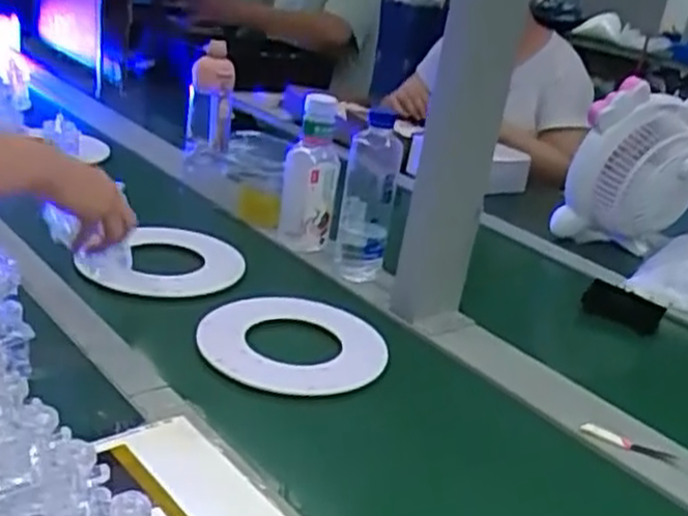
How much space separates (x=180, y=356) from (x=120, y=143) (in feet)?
3.05

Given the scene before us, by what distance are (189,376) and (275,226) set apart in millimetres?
352

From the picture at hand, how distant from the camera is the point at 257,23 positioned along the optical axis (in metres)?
1.98

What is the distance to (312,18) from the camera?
179.2cm

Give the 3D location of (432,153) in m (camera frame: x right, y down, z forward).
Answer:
(0.102, -0.119, 0.917)

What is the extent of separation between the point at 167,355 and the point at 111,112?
1157 mm

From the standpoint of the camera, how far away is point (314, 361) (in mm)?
818

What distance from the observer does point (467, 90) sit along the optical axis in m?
0.86

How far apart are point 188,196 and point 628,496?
2.778ft

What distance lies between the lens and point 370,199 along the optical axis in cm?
100.0

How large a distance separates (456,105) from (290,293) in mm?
293

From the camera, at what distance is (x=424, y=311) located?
3.317 ft

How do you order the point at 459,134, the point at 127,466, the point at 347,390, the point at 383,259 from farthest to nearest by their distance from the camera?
the point at 383,259 > the point at 459,134 > the point at 347,390 > the point at 127,466

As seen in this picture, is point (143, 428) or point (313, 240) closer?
point (143, 428)

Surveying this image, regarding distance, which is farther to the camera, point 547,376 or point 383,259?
point 383,259

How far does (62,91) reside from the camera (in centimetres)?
193.2

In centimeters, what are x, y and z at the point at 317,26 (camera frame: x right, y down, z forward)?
(-6.0, -53.1, 184.4)

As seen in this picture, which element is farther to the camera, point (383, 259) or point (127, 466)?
point (383, 259)

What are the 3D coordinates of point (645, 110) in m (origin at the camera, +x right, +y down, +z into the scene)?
(0.433, -0.213, 1.138)

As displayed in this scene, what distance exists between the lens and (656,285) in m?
1.08

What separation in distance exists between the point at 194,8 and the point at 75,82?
55.5 centimetres

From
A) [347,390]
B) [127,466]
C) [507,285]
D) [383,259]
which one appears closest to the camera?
[127,466]

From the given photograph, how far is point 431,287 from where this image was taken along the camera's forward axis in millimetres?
998
